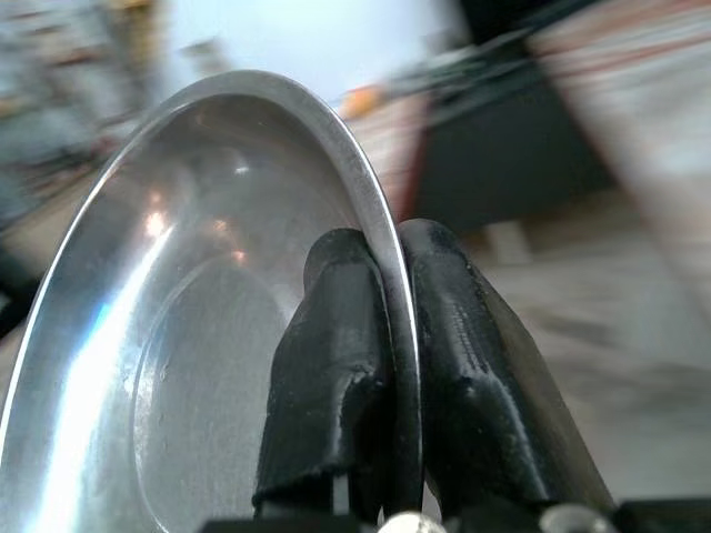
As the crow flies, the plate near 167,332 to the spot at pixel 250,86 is 10.3 cm.
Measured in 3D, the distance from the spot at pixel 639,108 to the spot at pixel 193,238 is 36.8 cm.
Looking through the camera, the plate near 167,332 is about 17.5 cm away.
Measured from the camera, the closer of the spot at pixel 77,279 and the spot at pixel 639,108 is the spot at pixel 77,279.
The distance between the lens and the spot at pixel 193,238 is 17.6 cm.
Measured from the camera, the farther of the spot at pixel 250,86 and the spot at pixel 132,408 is the spot at pixel 132,408.
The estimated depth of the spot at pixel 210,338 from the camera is 15.2 cm.
